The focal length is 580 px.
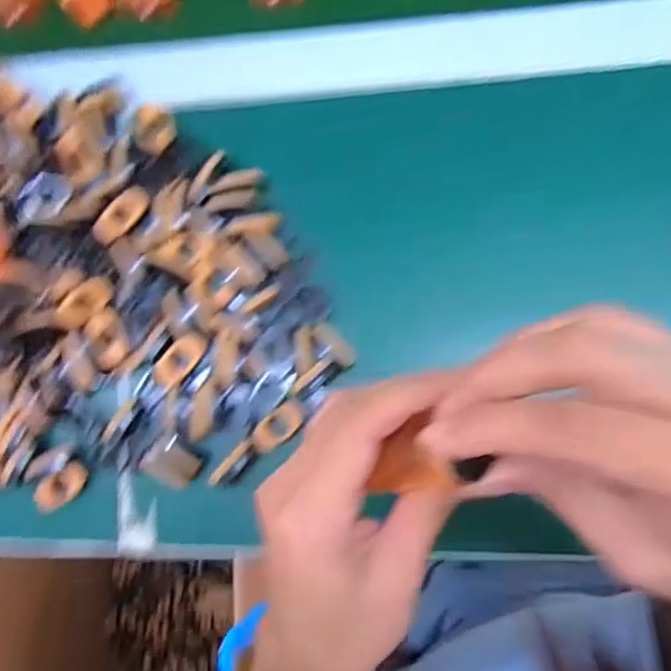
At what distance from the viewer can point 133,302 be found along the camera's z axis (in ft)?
1.207

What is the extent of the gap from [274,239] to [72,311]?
136mm

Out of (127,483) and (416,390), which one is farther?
(127,483)

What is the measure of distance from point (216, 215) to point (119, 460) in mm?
170

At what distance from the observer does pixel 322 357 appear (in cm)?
35.3

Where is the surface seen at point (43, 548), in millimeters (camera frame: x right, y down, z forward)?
(-191, 140, 362)

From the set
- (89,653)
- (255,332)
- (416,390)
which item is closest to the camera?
(416,390)

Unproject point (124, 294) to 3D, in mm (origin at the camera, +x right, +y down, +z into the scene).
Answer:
(-137, -26, 368)

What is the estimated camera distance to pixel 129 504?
1.199ft

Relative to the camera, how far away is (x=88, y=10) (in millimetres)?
409

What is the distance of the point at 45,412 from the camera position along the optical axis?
359 mm

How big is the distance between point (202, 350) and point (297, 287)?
0.072 metres

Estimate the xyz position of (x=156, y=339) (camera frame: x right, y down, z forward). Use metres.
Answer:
(-0.114, 0.003, 0.362)

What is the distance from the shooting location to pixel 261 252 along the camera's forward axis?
0.365m

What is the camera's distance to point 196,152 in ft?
1.311

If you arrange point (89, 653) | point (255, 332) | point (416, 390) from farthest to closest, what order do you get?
point (89, 653)
point (255, 332)
point (416, 390)

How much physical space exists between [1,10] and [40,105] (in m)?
0.080

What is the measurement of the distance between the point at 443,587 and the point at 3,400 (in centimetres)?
33.0

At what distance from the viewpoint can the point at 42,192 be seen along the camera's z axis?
0.369 meters

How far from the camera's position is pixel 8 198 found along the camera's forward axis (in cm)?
36.4

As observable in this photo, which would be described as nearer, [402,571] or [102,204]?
[402,571]

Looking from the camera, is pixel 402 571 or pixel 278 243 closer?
pixel 402 571

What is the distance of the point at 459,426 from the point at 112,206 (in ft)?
0.945
